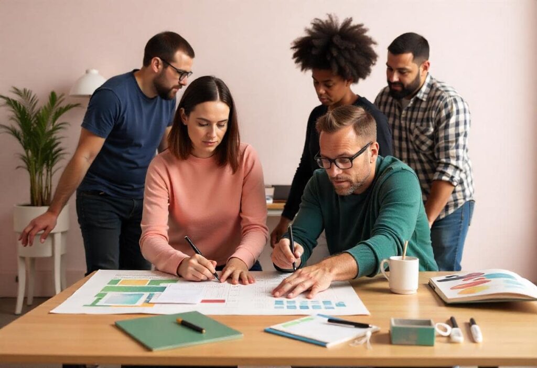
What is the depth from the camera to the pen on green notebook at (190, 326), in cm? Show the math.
Opposite edges: (176, 319), (205, 332)
True span across the view ~ 6.9 cm
Span in the image = sqrt((205 - 176)**2 + (332 - 319)**2) = 32 px
Focal length ~ 610 px
Distance = focal length * true span / span in the image = 610 * 6.9 / 32 = 131.5 cm
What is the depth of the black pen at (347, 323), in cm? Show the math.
Opposite edges: (327, 319), (371, 327)
True span across the view ~ 10.1 cm
Span in the image = sqrt((371 - 327)**2 + (327 - 319)**2) = 45 px
Distance = focal length * true span / span in the image = 610 * 10.1 / 45 = 136.9 cm
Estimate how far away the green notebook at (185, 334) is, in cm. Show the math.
Opposite edges: (115, 322), (242, 335)
True span across the view ~ 27.6 cm
Span in the image = sqrt((242 - 115)**2 + (335 - 322)**2) = 128 px
Distance = focal length * true span / span in the image = 610 * 27.6 / 128 = 131.5 cm
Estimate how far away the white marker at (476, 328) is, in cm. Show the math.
Opposite edges: (471, 317), (479, 343)
True span across the view ~ 5.6 cm
Span in the image = sqrt((479 - 471)**2 + (343 - 317)**2) = 27 px
Distance = focal length * true span / span in the image = 610 * 5.6 / 27 = 126.5 cm
